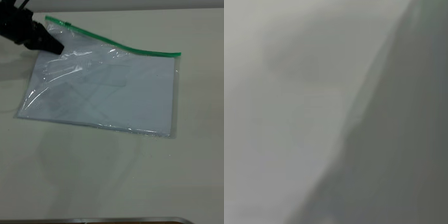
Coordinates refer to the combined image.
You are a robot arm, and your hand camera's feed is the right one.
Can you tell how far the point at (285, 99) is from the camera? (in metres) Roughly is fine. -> About 0.19 metres.
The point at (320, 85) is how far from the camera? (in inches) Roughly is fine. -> About 8 inches.
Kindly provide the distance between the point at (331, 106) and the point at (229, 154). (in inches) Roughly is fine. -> About 2 inches.
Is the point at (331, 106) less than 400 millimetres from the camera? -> Yes.
